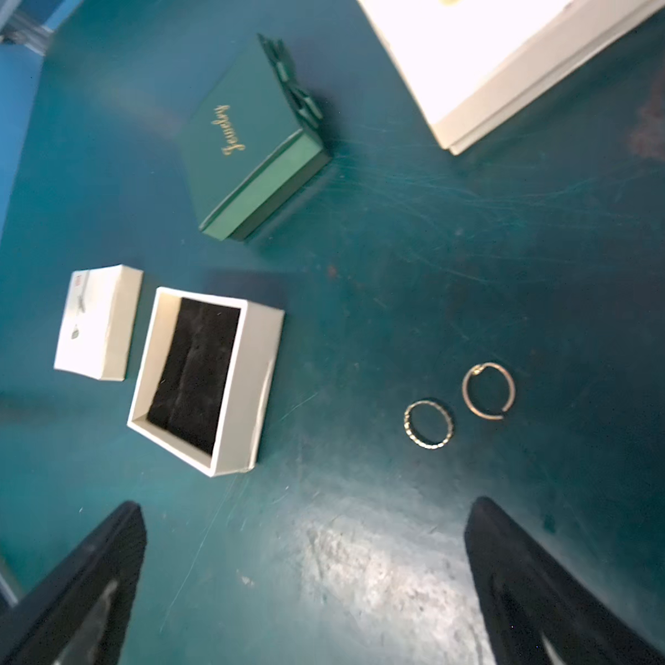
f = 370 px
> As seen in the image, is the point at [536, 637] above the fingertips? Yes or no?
no
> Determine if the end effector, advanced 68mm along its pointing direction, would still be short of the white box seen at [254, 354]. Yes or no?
yes
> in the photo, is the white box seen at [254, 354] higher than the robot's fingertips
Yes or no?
yes
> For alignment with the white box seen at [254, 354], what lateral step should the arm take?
left 28mm
